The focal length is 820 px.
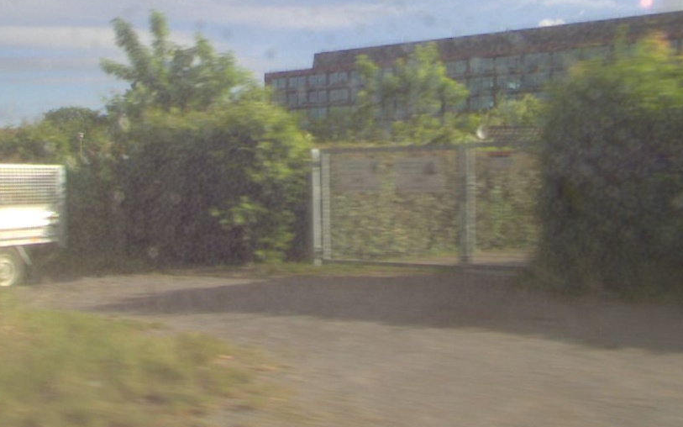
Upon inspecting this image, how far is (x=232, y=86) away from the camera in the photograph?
1402cm

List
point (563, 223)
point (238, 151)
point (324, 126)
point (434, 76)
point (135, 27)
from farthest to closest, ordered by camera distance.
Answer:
point (324, 126), point (434, 76), point (135, 27), point (238, 151), point (563, 223)

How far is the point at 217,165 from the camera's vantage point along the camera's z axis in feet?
35.2

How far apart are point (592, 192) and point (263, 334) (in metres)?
3.86

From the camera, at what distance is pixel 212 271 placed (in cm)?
1030

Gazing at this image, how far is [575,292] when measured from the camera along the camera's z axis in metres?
8.22

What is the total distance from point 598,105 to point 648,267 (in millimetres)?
1561

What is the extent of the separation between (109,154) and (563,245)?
665 centimetres

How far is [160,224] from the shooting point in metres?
12.3

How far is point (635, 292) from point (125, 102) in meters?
11.7

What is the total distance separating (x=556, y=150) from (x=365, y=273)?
2617 millimetres

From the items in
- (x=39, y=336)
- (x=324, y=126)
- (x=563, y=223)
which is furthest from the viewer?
(x=324, y=126)

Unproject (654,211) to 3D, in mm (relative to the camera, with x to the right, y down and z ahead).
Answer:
(2913, -26, 8253)

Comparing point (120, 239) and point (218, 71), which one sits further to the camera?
point (218, 71)

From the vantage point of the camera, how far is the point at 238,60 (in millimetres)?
13868

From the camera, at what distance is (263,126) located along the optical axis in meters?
10.4

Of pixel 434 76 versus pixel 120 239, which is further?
pixel 434 76

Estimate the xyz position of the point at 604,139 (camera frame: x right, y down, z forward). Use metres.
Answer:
(2.48, -0.68, 8.28)

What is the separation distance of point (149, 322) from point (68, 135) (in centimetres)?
679

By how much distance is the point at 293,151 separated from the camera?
34.8ft

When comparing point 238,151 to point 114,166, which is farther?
point 114,166

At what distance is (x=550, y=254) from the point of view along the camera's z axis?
9058mm

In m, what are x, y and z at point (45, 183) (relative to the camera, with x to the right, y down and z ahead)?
(-3.80, -0.37, 10.20)
